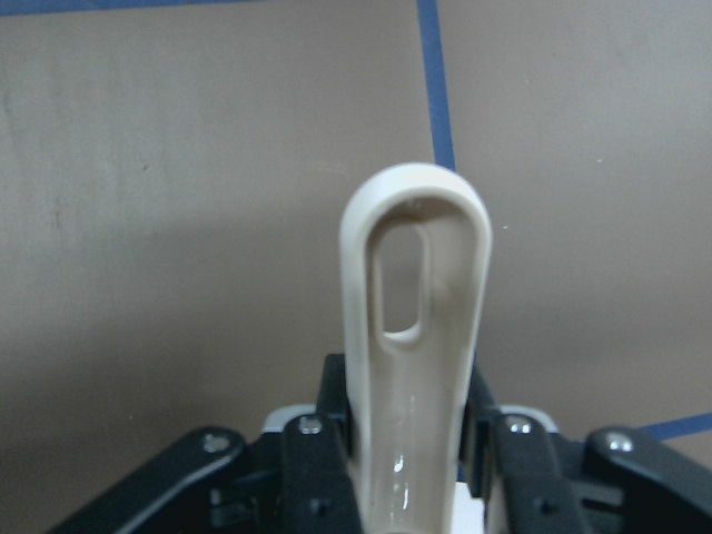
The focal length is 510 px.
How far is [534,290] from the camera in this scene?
255 mm

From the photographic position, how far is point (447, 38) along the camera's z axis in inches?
9.78

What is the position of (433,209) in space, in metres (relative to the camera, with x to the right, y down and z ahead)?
(0.019, -0.014, 0.132)

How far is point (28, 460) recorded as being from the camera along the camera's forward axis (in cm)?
22.0

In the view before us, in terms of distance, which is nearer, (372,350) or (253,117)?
(372,350)

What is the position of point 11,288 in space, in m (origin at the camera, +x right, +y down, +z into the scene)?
(-0.149, 0.010, 0.219)

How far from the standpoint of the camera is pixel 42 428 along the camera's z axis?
22.1 centimetres

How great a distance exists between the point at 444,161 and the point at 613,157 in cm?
9.0

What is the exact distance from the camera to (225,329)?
232 mm

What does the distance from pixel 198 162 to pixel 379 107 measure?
8.8 centimetres

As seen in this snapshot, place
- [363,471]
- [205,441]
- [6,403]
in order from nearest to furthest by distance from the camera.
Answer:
[205,441] → [363,471] → [6,403]

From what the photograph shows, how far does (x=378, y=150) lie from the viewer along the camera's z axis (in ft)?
0.80

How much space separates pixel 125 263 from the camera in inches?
8.90

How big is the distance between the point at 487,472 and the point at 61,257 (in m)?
0.20

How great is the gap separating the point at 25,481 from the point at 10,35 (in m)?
0.19

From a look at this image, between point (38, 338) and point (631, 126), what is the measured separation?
29.9cm

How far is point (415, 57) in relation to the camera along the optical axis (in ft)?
0.81

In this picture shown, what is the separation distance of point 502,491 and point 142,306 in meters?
0.19

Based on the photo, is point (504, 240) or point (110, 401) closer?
point (110, 401)

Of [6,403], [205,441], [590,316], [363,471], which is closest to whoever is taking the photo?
[205,441]

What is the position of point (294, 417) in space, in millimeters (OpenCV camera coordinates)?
(-14, 33, 111)

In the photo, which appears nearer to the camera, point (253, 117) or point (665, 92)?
point (253, 117)

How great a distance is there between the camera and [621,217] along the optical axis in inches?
10.34
